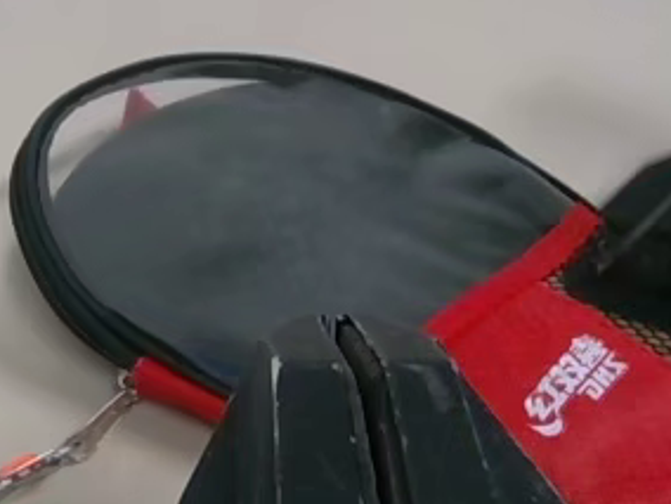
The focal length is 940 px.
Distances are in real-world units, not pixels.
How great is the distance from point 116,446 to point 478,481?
7.37 inches

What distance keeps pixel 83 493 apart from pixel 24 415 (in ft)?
0.111

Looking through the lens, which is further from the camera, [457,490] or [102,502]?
[102,502]

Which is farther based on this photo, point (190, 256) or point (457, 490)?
point (190, 256)

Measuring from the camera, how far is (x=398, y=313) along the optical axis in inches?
9.81

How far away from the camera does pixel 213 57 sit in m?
0.365

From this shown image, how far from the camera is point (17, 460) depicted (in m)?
0.226

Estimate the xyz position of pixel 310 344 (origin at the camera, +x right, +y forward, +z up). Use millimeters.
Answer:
(-2, 83, -8)

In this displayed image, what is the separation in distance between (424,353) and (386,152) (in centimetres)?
25.5

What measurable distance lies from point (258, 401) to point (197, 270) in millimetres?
200

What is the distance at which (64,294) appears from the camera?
0.258 metres

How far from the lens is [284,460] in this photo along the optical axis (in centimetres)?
6.7

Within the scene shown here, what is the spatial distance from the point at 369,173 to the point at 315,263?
0.069 meters

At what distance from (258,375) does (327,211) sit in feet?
0.725

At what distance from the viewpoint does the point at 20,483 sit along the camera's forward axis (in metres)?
0.225

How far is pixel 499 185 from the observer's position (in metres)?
0.323

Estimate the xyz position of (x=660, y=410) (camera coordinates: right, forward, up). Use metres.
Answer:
(0.082, 0.244, -0.041)

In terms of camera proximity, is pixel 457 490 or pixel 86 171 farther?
pixel 86 171

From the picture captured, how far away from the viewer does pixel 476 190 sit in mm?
320

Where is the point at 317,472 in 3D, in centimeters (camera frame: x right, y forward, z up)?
(-0.1, 6.7, -1.6)

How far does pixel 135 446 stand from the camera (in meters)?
0.240
